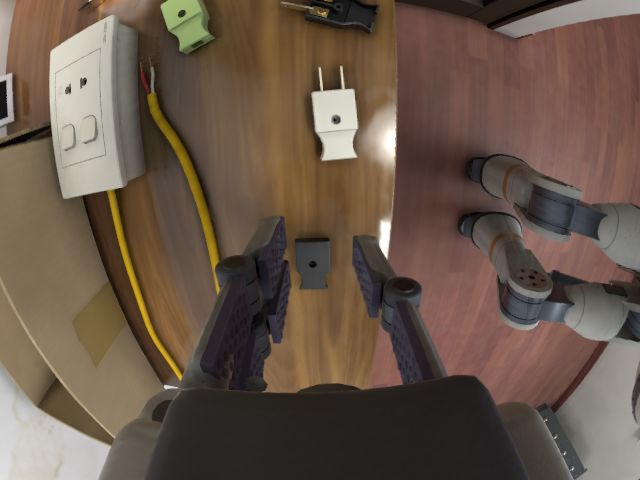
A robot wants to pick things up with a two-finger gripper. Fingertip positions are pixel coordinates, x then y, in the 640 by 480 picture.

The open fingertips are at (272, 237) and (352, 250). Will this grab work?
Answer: Yes

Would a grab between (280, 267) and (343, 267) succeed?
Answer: Yes

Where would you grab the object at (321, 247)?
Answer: [[280, 261], [343, 261]]

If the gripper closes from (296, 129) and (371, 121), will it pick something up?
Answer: Yes

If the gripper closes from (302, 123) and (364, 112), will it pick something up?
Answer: Yes

